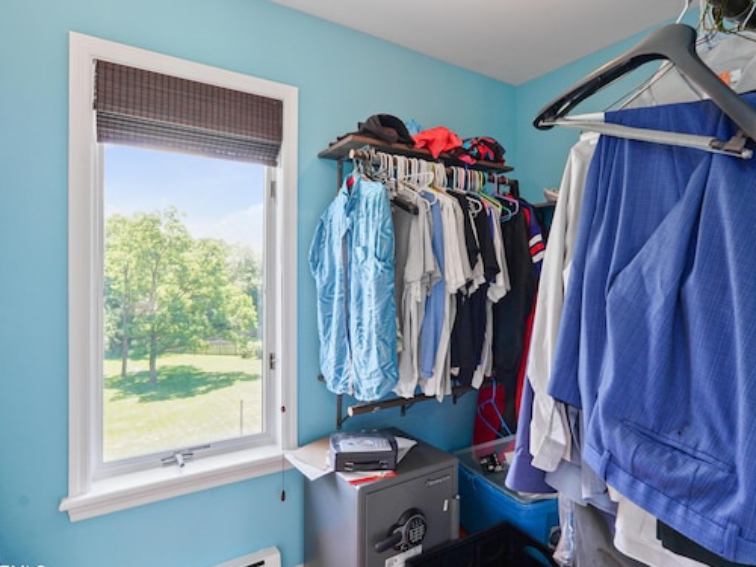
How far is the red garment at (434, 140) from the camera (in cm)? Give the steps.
Endpoints: (413, 142), (462, 142)
Actual span ≈ 21.6 cm
Apparent span = 462 − 413 = 49 px
Focal length ≈ 430 px
Depth = focal length × actual span / apparent span = 430 × 21.6 / 49 = 189.6 cm
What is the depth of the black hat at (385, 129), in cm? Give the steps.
Endpoints: (357, 124), (413, 141)
Actual span ≈ 23.7 cm
Apparent span = √((413 − 357)² + (141 − 124)²) = 59 px
Depth = focal length × actual span / apparent span = 430 × 23.7 / 59 = 172.7 cm
